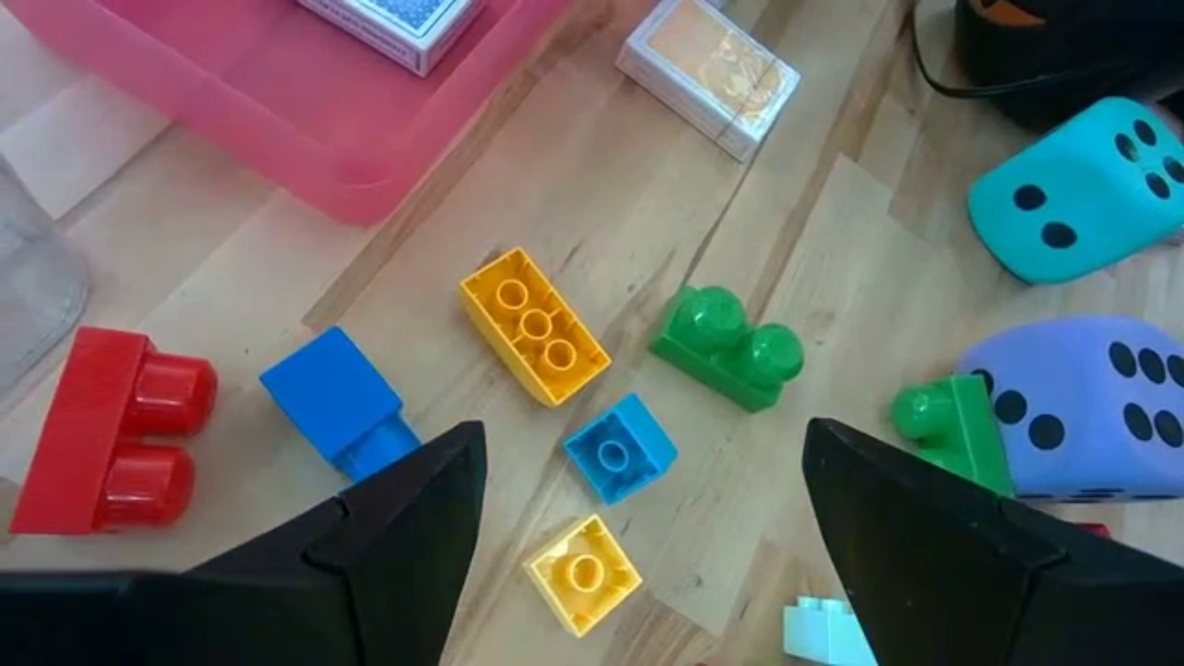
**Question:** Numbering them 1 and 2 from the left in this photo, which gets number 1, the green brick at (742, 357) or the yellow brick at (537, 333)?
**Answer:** The yellow brick

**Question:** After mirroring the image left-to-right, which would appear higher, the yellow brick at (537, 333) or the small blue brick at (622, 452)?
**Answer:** The yellow brick

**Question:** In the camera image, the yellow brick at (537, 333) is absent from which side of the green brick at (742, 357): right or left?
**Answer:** Right

